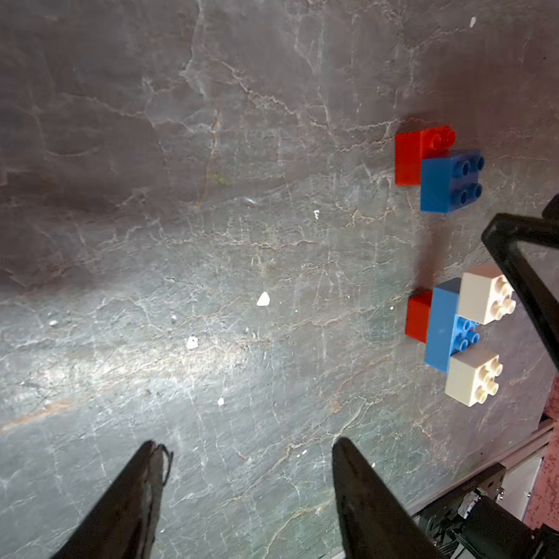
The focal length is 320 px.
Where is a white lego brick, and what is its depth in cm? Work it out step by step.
Location: (474, 367)
Endpoints: (467, 405), (480, 346)
Span in the image = √((480 - 467)² + (405 - 346)²) = 60 px
Physical span ≈ 4.3 cm
Depth = focal length × physical span / span in the image = 320 × 4.3 / 60 = 22.9 cm
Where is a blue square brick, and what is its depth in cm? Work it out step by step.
Location: (450, 173)
Endpoints: (421, 181), (478, 181)
Span in the image = 478 - 421 = 57 px
Physical span ≈ 3.5 cm
Depth = focal length × physical span / span in the image = 320 × 3.5 / 57 = 19.6 cm
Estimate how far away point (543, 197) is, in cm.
34.7
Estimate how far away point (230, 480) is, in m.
0.21
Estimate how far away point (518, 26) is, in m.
0.25
